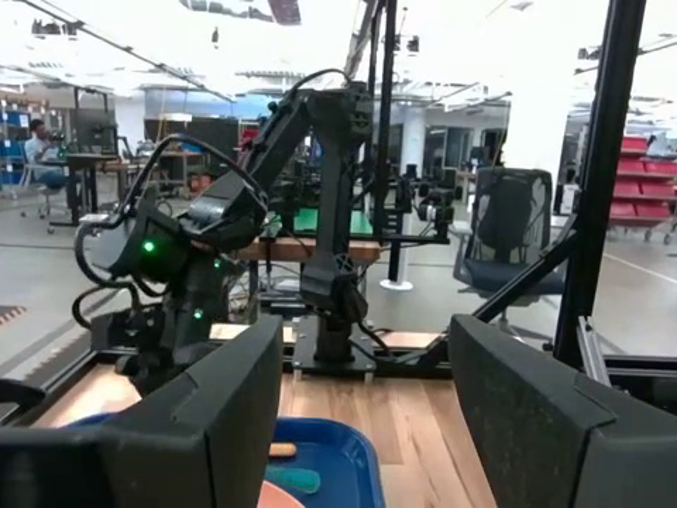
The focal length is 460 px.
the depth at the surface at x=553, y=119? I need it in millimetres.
The surface at x=553, y=119 sits about 4149 millimetres away.
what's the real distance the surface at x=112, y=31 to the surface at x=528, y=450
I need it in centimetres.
Estimated: 603.7 centimetres.
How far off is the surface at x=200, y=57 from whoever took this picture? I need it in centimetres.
It's roughly 506.5 centimetres from the lens.
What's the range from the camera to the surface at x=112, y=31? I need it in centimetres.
Maybe 496.3 centimetres.
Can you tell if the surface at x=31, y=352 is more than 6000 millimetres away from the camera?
No
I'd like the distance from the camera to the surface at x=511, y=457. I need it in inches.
Looks like 3.1 inches.
